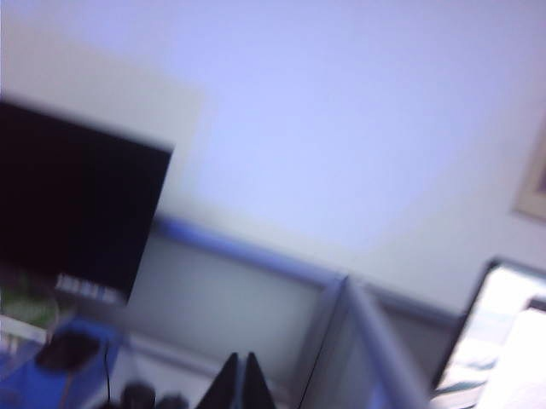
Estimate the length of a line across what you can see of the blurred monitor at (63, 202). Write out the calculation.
Physical size ≈ 29.9 cm
Endpoints: (42, 274), (87, 125)
Size in the image = √((87 − 42)² + (274 − 125)²) = 156 px
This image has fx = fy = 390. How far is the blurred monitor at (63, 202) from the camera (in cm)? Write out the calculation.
Distance from the camera = focal length × physical size / size in the image = 390 × 29.9 / 156 = 74.8 cm
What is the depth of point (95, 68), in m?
0.813
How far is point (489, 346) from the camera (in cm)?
60.3
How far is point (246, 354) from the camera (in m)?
0.863
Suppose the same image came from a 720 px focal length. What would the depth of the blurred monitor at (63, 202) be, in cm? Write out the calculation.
Distance from the camera = focal length × physical size / size in the image = 720 × 29.9 / 156 = 138.0 cm
